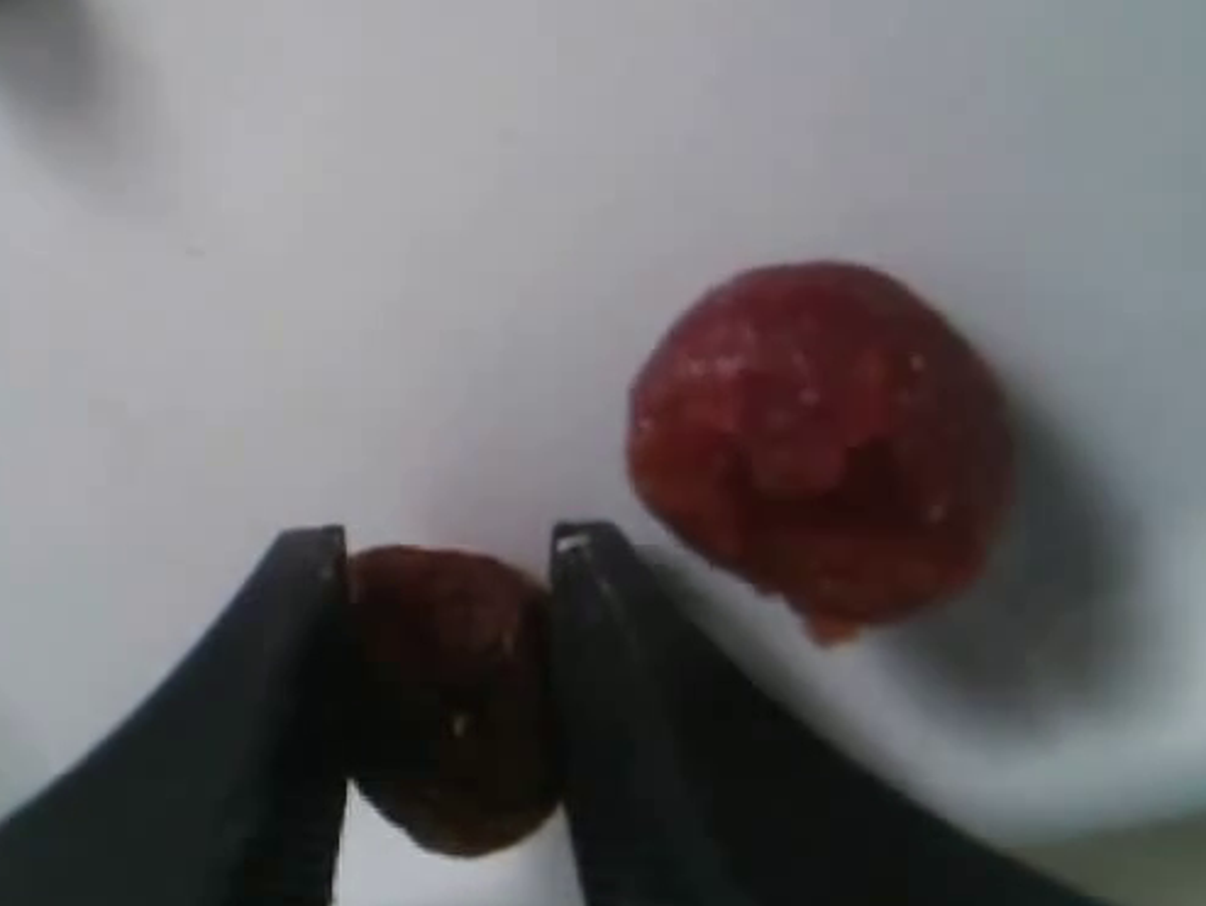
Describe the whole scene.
Two black gripper jaws reach in from the bottom edge and have a small, rounded dark reddish-brown item between them. To the right, a redder, roundish lump with an uneven, shiny surface rests on a smooth white surface with a raised edge. A blurry dark patch shows in the top left corner, and the image is soft and slightly out of focus.
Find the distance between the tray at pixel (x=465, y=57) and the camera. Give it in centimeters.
roughly 11.1 cm
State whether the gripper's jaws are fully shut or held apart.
Held apart
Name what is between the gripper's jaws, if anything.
A small, rounded dark brown item
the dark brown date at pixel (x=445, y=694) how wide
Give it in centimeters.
roughly 1.7 cm
